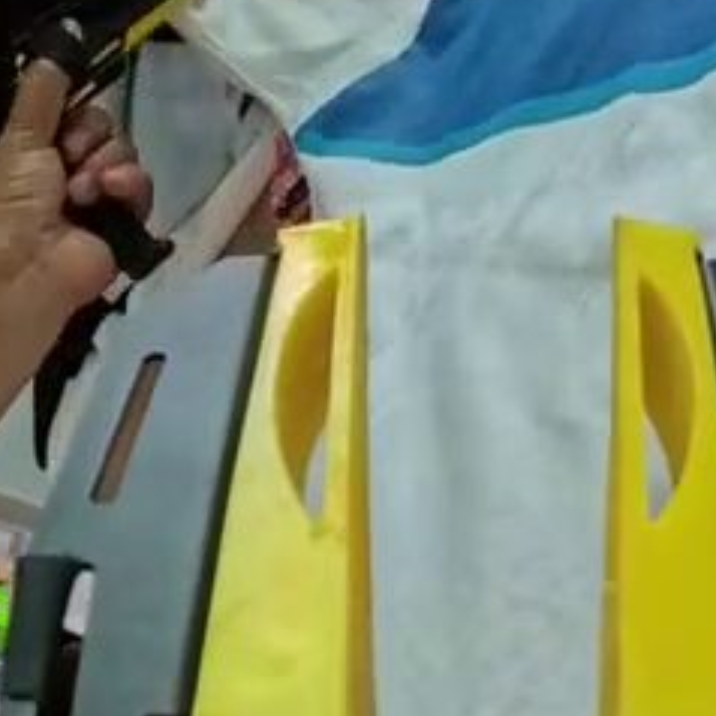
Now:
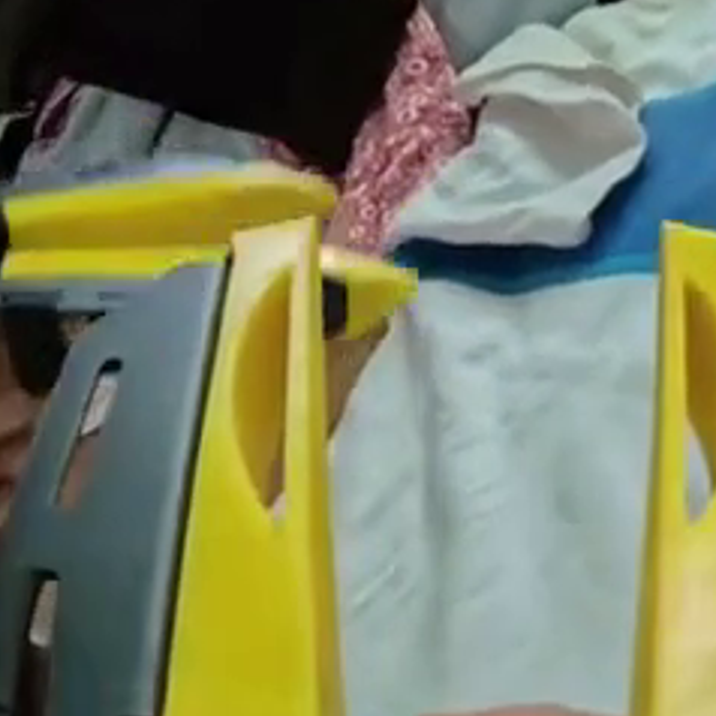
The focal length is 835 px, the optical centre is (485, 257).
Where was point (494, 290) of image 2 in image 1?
[403, 168]
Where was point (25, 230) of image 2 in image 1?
moved
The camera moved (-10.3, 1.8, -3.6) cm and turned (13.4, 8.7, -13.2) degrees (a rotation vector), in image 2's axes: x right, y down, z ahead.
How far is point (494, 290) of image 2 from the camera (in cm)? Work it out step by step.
Match in image 1: (403, 168)
Lens distortion: small
Without the rotation = (403, 168) rotated by (-13.4, -8.7, 13.2) degrees = (273, 331)
Parallax in x = 273 − 494 = -221 px
Pixels from centre = 273 − 485 = -212 px
Depth = (focal length × move right − pixels from centre × move ahead) ÷ parallax = (835 × (-10.3) − (-212) × (-3.6)) ÷ (-221) = (-8600.5 − 763.2) ÷ (-221) = -9363.7 ÷ (-221) = 42.4 cm
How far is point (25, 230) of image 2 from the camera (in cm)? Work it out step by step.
Match in image 1: it moved, so can't triangulate
Depth by eye ≈ 21.7 cm
